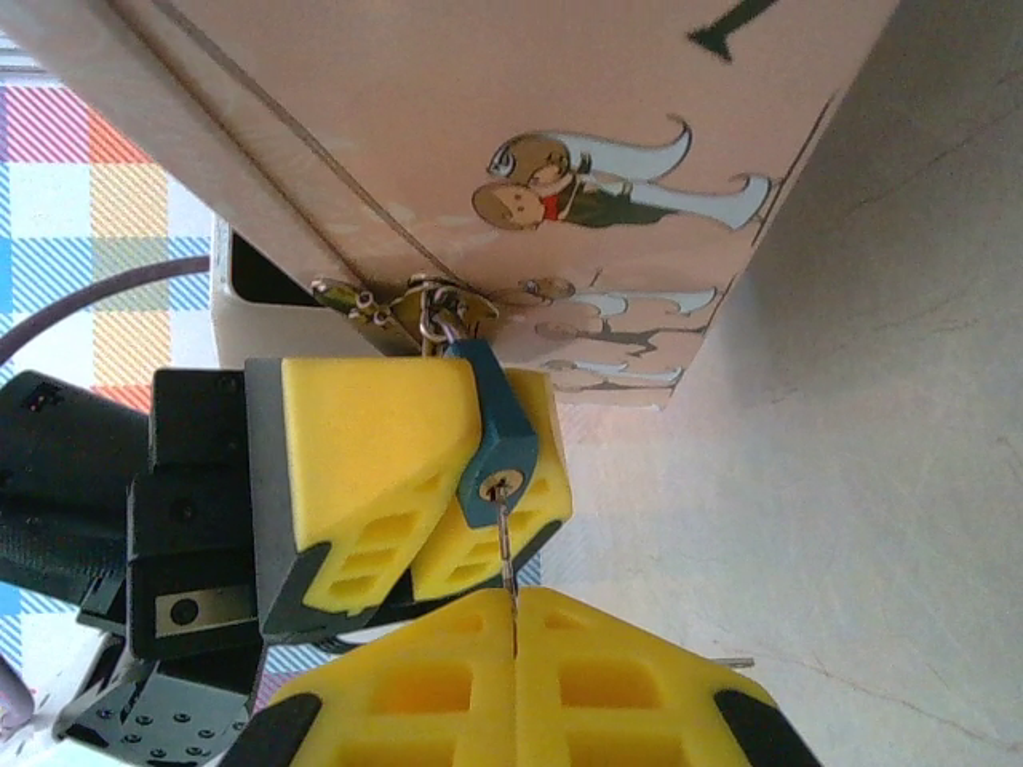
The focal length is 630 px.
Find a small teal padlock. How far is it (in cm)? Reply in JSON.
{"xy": [497, 437], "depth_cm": 9.8}
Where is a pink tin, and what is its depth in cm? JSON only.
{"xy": [528, 144], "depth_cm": 7.4}
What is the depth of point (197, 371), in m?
0.152
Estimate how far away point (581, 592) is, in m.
0.497
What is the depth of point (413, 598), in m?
0.139
